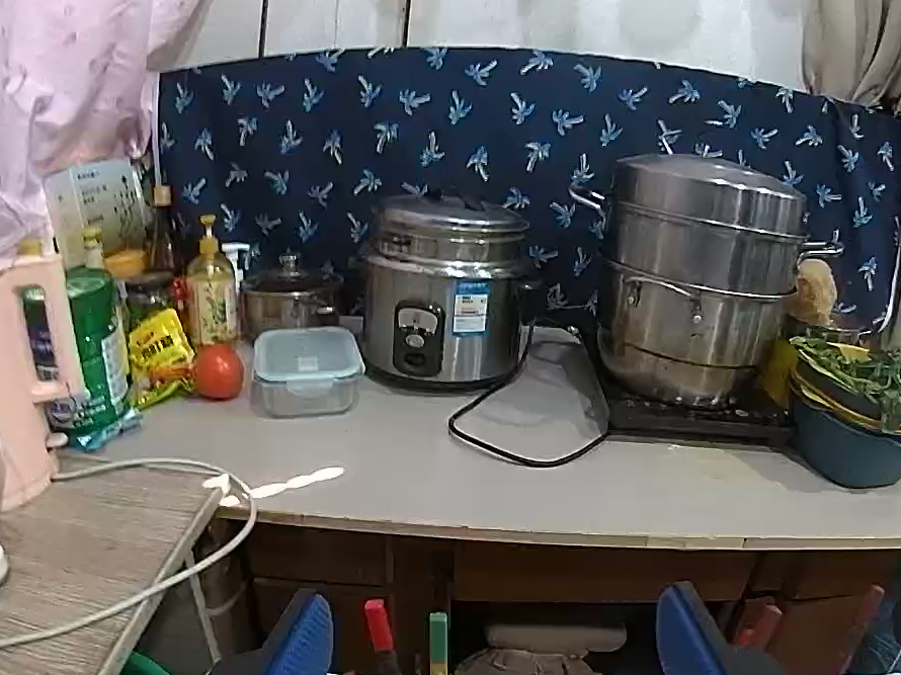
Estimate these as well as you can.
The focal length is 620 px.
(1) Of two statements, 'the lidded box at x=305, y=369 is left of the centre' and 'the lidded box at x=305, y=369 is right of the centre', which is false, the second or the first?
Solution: The second
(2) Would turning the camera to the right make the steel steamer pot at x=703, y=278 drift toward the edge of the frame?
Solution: No
